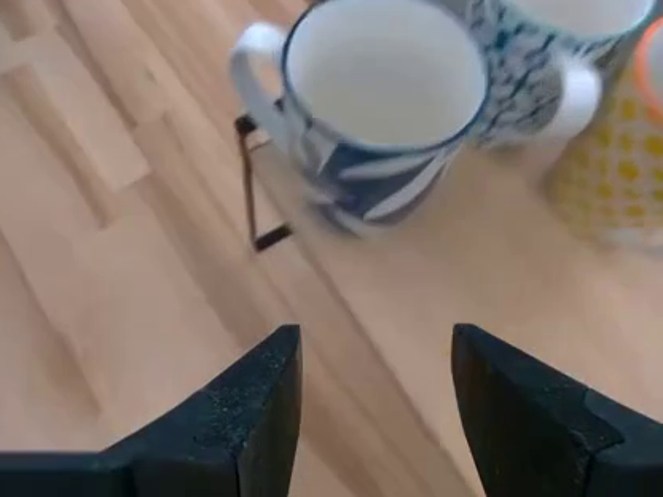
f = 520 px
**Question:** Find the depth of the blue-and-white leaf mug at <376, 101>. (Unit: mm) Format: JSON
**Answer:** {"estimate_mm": 226}

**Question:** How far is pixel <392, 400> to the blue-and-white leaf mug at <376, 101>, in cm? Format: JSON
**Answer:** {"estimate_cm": 26.3}

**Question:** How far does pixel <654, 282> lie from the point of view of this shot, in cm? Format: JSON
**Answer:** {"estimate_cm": 30.4}

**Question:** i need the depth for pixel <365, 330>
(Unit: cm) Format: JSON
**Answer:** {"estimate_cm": 28.0}

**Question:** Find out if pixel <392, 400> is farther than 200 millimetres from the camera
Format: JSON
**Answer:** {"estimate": true}

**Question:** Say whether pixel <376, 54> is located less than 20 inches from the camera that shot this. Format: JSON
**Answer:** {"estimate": true}

